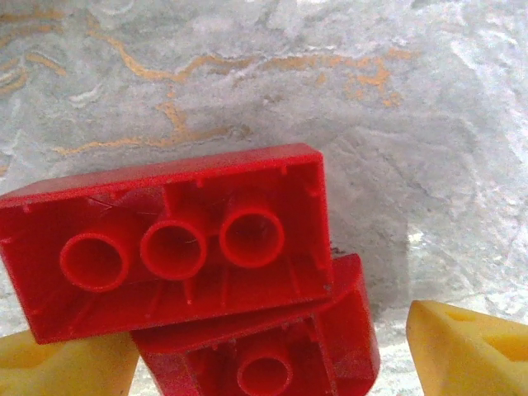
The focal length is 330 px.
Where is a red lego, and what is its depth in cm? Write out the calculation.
Position in the image: (127, 249)
Endpoints: (7, 267), (326, 218)
Size in the image = sqrt((326 - 7)^2 + (267 - 218)^2) = 323 px
Physical size: about 6.4 cm
Distance = focal length * physical size / size in the image = 330 * 6.4 / 323 = 6.5 cm
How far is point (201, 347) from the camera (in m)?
0.073
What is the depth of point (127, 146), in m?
0.080
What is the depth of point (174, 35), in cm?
7.4
